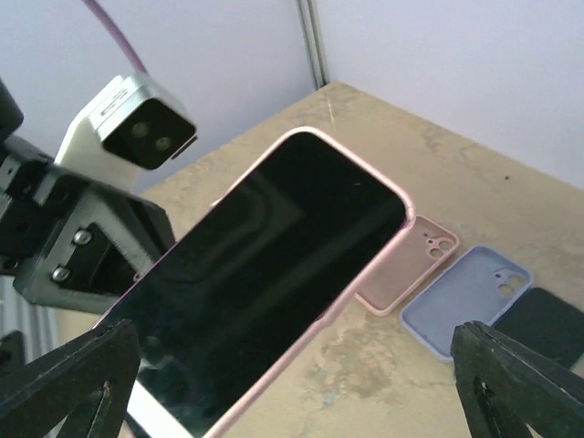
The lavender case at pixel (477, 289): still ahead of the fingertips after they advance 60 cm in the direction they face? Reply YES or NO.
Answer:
NO
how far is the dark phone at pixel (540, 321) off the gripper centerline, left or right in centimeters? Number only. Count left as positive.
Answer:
-25.7
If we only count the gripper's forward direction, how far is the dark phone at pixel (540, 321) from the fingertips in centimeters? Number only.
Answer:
21.7
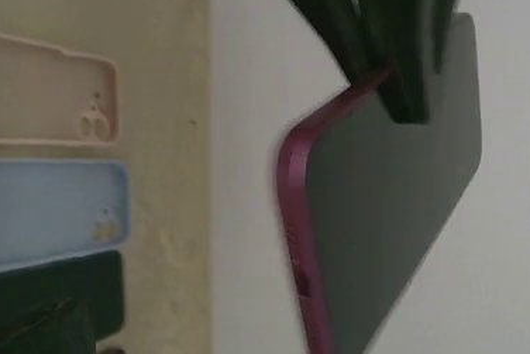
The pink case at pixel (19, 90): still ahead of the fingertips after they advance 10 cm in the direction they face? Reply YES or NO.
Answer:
YES
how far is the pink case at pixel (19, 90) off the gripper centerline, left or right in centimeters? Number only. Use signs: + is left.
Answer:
23.2
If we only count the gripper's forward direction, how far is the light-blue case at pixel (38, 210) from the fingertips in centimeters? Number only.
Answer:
26.5
